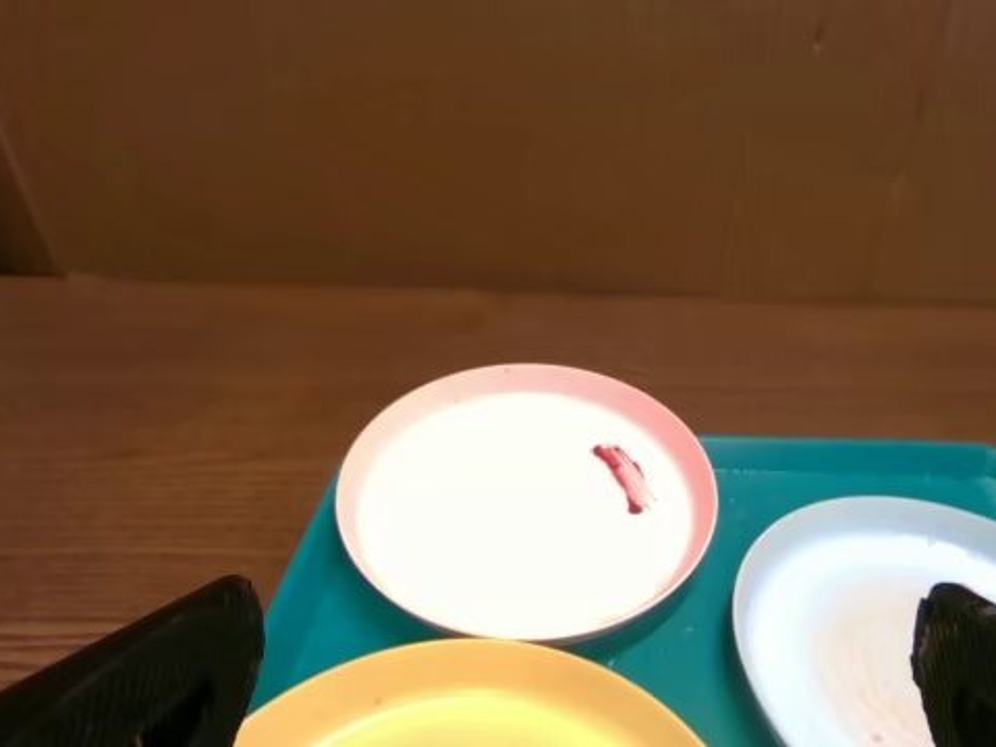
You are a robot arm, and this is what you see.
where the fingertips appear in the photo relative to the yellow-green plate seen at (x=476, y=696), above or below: Above.
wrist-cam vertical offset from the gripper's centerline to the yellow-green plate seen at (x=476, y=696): Down by 149 mm.
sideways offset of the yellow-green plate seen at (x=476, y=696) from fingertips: Left by 43 mm.
